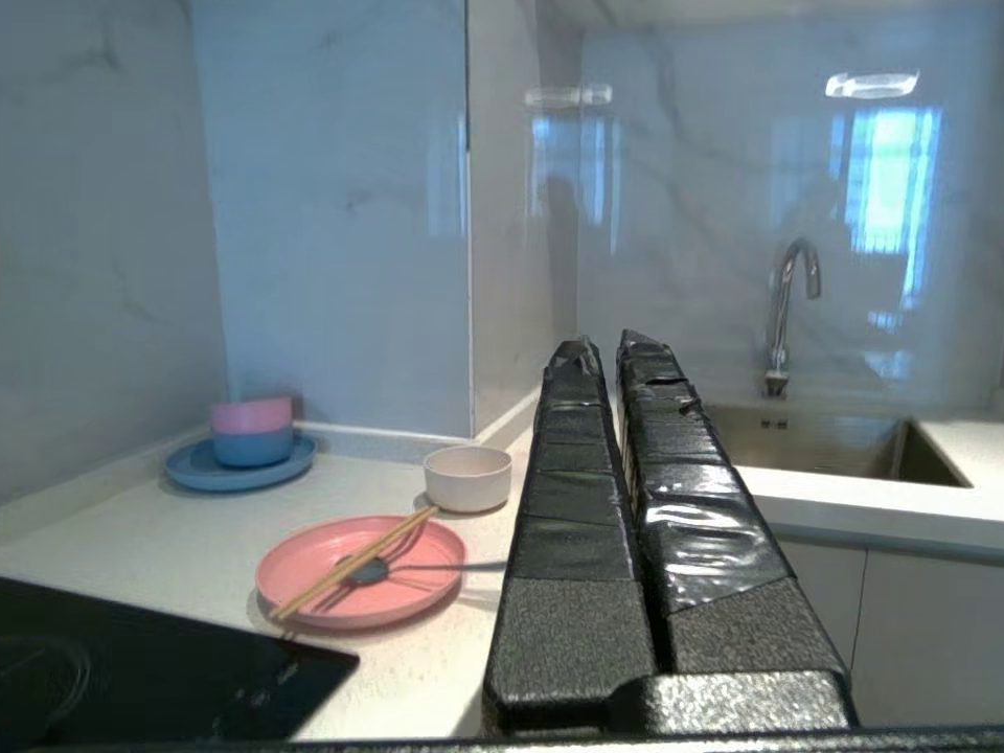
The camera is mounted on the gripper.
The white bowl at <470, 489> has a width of 104 millimeters.
